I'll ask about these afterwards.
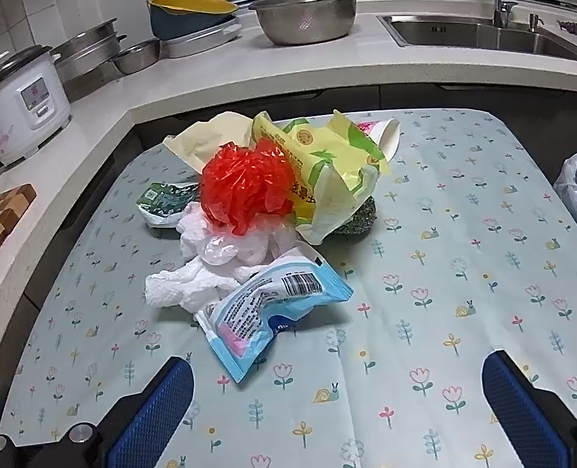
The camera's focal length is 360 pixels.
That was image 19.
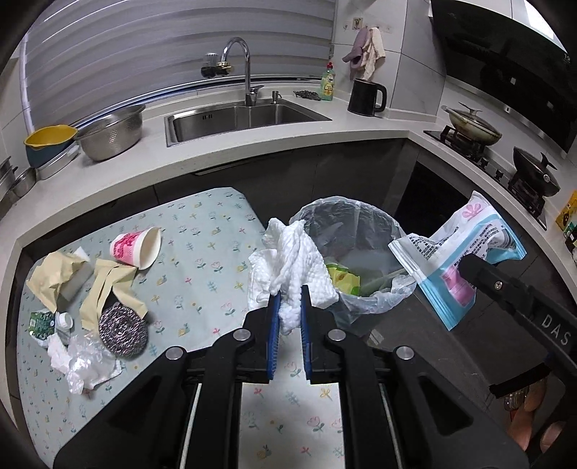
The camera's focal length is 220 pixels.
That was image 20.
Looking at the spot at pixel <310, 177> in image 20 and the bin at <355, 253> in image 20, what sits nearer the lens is the bin at <355, 253> in image 20.
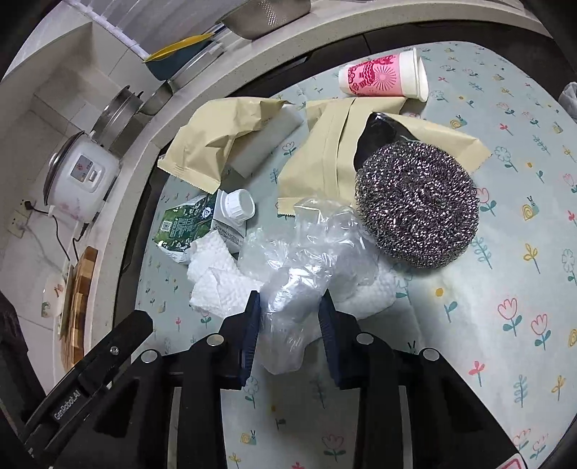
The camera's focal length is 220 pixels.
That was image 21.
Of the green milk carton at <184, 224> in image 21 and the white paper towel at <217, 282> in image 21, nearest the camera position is the white paper towel.
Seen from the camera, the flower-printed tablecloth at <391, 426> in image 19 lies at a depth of 22 centimetres.
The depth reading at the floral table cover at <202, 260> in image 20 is 35 centimetres.
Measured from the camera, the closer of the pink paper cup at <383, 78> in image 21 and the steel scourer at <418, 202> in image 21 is the steel scourer.
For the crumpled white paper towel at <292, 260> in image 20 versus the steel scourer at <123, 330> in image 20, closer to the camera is the crumpled white paper towel.
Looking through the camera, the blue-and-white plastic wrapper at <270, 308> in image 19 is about 28 centimetres away.
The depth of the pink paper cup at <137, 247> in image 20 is 30 centimetres.
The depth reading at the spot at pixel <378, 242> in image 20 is 49 centimetres.
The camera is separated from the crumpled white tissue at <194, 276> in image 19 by 32 centimetres.
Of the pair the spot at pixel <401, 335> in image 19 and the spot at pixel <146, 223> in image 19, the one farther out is the spot at pixel <146, 223> in image 19.
